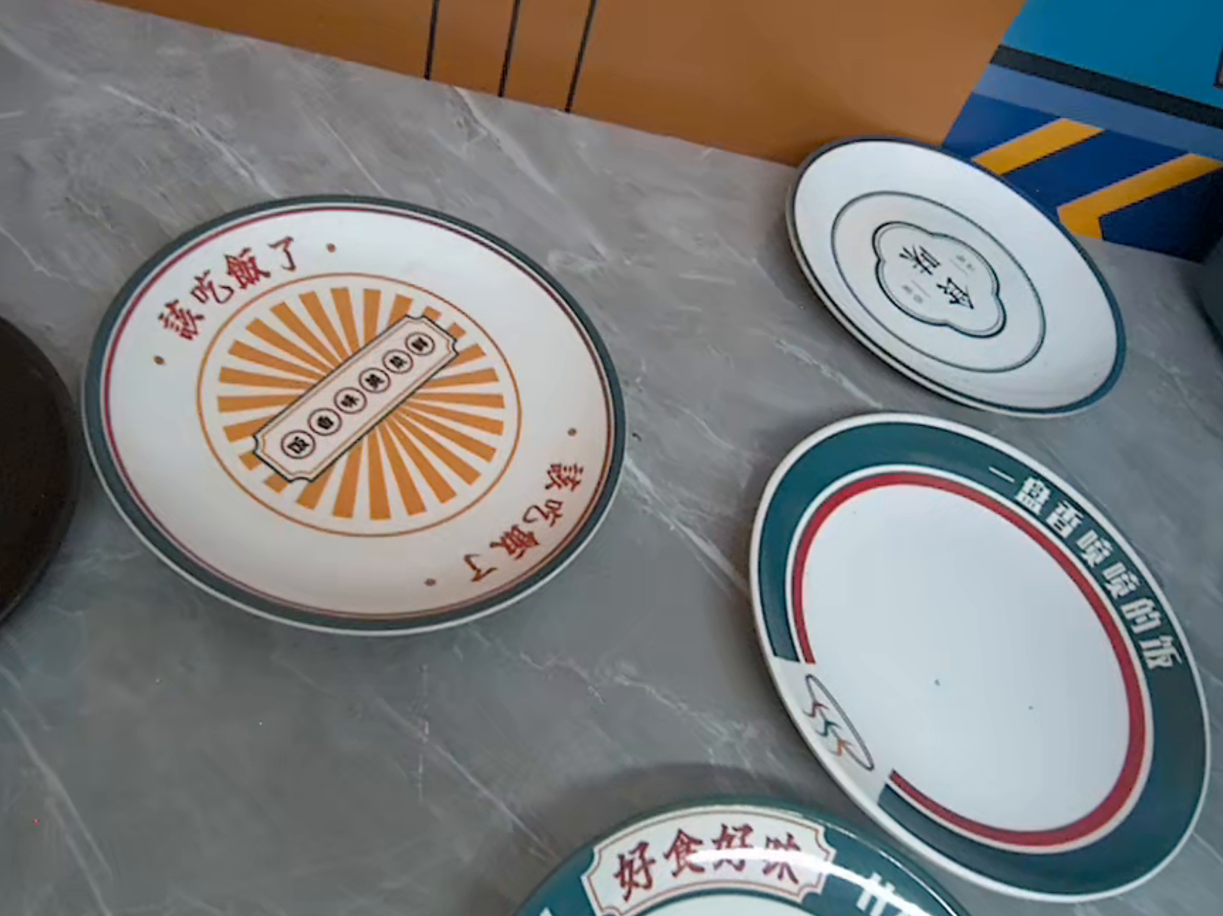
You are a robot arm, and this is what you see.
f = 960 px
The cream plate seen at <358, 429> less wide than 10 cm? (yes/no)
no
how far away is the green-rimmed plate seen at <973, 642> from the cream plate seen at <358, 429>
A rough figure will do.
24 cm
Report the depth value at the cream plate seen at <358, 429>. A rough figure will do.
33 cm
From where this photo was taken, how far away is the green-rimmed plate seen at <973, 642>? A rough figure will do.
37 cm
